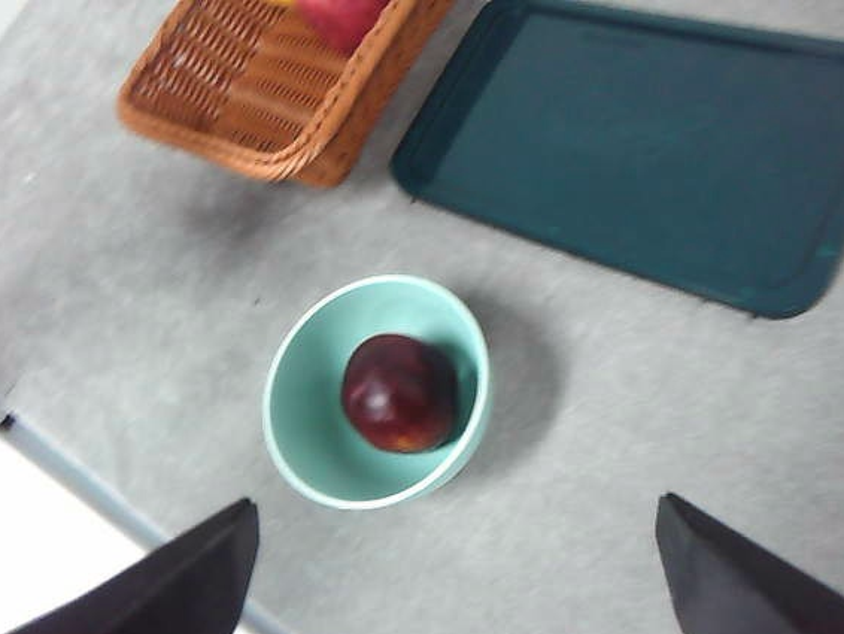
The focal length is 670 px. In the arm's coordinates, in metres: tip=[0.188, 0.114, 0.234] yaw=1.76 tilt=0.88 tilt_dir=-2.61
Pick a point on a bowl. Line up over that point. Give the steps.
Bowl: at (304, 388)
Going straight down, the gripper lands at: (636, 613)
Gap right in the picture ≈ -0.160 m
Gap up in the picture ≈ 0.116 m
Picture right, in the arm's axes = (cos(yaw), sin(yaw)) = (cos(1.76), sin(1.76)) = (-0.188, 0.982)
Picture up, in the arm's axes = (-sin(yaw), cos(yaw)) = (-0.982, -0.188)
Move = gap right * picture right + gap up * picture up = -0.160 * (-0.188, 0.982) + 0.116 * (-0.982, -0.188) = (-0.084, -0.179) m
New position = tip + move = (0.188, 0.114) + (-0.084, -0.179) = (0.104, -0.065) m
Distance to move = sqrt((-0.084)^2 + (-0.179)^2) = 0.198 m
Lined up already (within 0.02 m)? 0.198 >= 0.02, so no
